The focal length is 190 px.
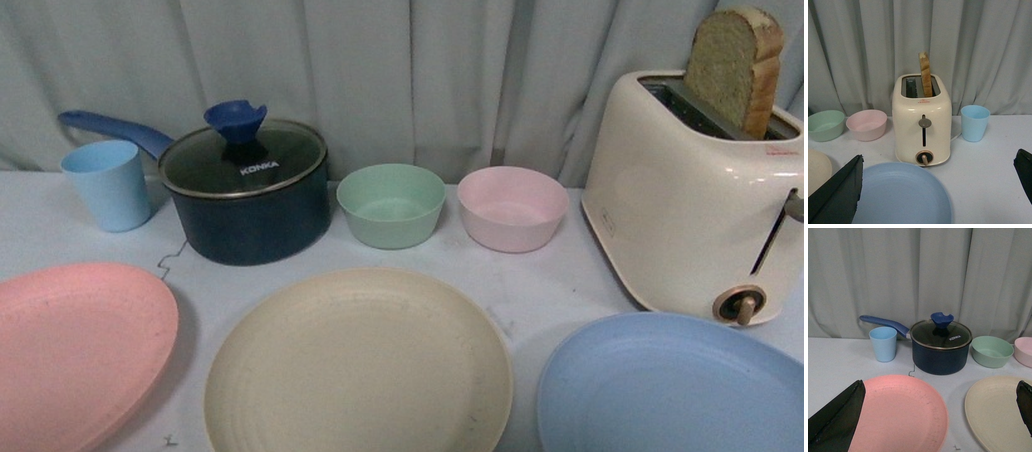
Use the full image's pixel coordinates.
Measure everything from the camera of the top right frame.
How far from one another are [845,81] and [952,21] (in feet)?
1.128

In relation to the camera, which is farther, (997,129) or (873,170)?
(997,129)

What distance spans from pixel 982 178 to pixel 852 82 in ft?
1.445

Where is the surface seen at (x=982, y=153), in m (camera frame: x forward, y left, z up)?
(0.480, -0.162, -0.107)

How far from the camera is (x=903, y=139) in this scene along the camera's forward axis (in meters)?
0.391

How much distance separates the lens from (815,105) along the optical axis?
0.596 meters

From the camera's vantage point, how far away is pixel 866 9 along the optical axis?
43.6 centimetres

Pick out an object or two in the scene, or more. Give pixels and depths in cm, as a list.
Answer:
- light blue plate (903, 196): 36.1 cm

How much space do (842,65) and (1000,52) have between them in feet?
1.436

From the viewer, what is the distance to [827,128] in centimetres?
57.5

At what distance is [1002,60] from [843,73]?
0.457 meters

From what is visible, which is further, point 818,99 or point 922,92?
point 818,99

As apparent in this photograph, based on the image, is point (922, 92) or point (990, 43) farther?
point (990, 43)

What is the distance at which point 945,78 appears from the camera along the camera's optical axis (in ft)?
1.747

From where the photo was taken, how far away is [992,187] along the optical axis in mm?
390

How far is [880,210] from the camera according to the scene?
1.103ft

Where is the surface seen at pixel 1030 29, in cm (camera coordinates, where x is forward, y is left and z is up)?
(48.7, -28.7, 21.4)

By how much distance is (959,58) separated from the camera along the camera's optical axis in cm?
52.3
